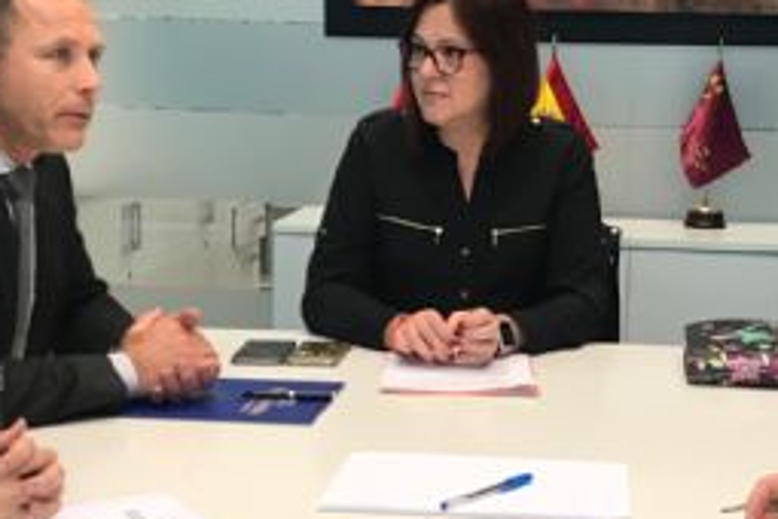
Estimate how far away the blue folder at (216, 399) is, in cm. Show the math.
Edge pixels: (135, 399), (330, 405)
True size parallel to the image plane: about 29.3 cm
Size in pixels = sqrt((330 - 135)^2 + (405 - 399)^2) = 195 px
Focal length: about 1460 px
Distance = focal length * true size / size in pixels = 1460 * 29.3 / 195 = 219.4 cm
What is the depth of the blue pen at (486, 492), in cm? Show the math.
Edge pixels: (439, 509), (534, 476)
True size parallel to the image plane: about 12.2 cm
Size in pixels = sqrt((534 - 439)^2 + (509 - 476)^2) = 101 px
Distance = focal length * true size / size in pixels = 1460 * 12.2 / 101 = 176.4 cm
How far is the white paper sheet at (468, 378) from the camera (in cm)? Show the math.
Edge pixels: (379, 380), (534, 374)
True size parallel to the image plane: about 25.6 cm
Size in pixels = sqrt((534 - 379)^2 + (380 - 374)^2) = 155 px
Distance = focal length * true size / size in pixels = 1460 * 25.6 / 155 = 241.1 cm
